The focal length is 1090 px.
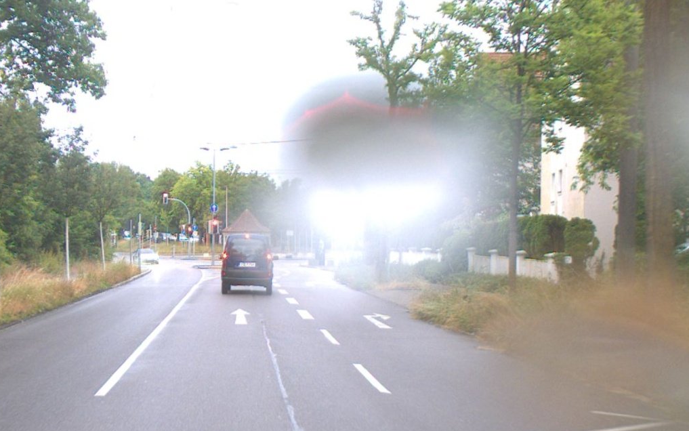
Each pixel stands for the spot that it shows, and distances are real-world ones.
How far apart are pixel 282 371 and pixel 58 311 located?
1494 centimetres

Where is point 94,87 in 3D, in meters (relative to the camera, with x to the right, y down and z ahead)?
(-8.59, -4.22, 37.20)

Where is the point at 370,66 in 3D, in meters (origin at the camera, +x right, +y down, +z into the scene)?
(0.98, -5.58, 43.27)

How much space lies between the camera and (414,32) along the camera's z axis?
45952 millimetres

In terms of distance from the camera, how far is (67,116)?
36.7m

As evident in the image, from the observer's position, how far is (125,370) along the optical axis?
14.2 metres

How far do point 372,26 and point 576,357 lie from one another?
32.9 meters

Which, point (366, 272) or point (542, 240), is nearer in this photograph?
point (542, 240)

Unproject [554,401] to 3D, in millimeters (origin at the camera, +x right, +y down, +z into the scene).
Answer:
(2293, 1942, 12134)

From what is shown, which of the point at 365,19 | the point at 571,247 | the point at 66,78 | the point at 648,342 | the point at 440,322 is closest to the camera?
the point at 648,342

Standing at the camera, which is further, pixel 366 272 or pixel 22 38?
pixel 366 272

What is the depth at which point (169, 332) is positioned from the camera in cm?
2021

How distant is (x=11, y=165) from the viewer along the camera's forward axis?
923 inches

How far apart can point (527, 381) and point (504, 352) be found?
3.85 meters

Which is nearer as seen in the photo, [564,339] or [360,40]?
[564,339]

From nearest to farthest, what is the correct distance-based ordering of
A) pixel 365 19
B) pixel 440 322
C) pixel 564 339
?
pixel 564 339 < pixel 440 322 < pixel 365 19

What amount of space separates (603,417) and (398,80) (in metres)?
35.7

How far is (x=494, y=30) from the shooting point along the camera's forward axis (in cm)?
2269

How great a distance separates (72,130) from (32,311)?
33.5 ft

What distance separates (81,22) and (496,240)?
17676 millimetres

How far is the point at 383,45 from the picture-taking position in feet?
152

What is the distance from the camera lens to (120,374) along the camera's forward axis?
13491mm

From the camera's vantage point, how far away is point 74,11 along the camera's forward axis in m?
34.7
